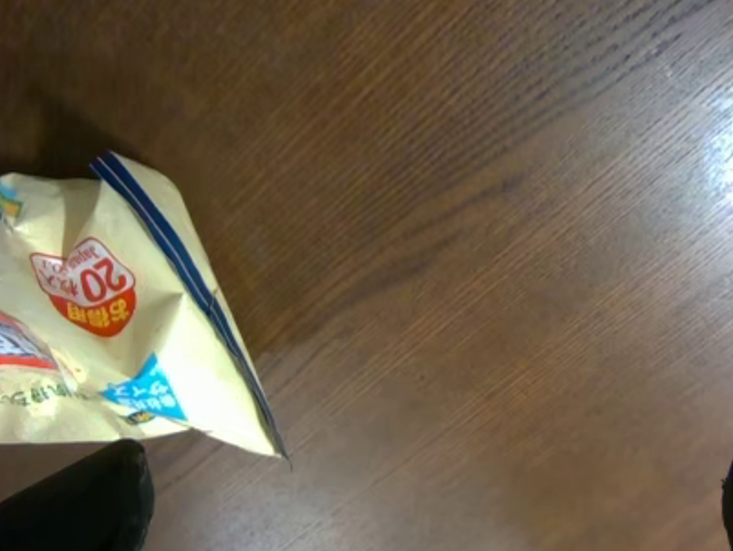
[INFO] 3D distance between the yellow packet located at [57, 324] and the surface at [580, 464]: 24.5 centimetres
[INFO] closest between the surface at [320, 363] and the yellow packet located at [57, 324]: the yellow packet located at [57, 324]
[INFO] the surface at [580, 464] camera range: 29.9 centimetres
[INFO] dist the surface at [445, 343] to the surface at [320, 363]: 5.6 centimetres
